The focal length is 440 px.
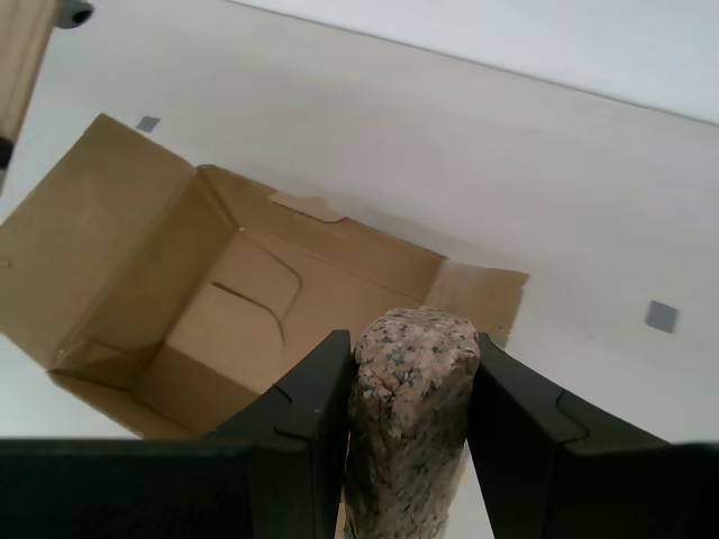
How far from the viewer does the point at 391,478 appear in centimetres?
8.5

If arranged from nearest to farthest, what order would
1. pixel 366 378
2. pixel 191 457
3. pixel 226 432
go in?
pixel 191 457
pixel 226 432
pixel 366 378

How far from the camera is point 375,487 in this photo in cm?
8.7

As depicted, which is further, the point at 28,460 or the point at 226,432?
the point at 226,432

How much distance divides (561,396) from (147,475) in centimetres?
6.2

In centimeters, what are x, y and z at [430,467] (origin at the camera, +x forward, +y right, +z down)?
(9.1, 1.2, 4.1)

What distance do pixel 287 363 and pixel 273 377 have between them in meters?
0.017

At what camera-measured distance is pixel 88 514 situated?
0.038 m

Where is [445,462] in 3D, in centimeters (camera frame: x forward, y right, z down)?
(9.5, 1.6, 4.1)

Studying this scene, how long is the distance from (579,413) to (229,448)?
5.4cm

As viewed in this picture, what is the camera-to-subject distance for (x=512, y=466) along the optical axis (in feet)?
0.239

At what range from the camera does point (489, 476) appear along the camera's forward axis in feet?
0.272

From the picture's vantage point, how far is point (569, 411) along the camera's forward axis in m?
0.068

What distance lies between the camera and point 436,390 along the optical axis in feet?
0.273

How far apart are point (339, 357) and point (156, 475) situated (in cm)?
5.4

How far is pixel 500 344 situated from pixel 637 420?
0.214 metres

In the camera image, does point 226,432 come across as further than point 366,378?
No

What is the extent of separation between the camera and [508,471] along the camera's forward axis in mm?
74

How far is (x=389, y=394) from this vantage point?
0.082 meters

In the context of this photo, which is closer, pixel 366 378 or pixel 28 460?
pixel 28 460

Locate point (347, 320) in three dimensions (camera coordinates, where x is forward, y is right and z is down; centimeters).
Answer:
(40.4, -2.1, 4.5)

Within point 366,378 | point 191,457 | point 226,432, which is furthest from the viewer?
point 366,378

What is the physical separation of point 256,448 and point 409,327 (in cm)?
5.8
